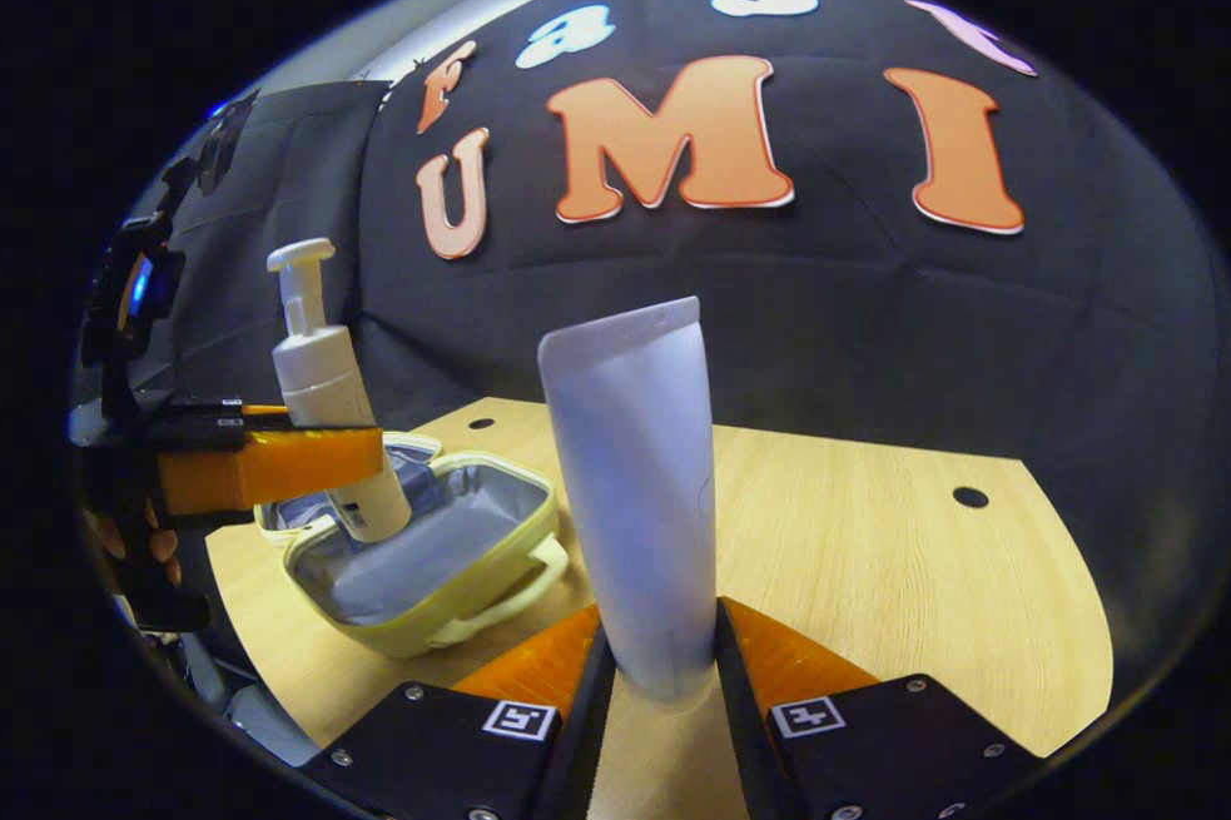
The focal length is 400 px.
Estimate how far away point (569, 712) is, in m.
0.071
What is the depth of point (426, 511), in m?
0.431
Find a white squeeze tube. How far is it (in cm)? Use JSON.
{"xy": [623, 366], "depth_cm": 7.6}
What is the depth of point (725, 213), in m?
0.457
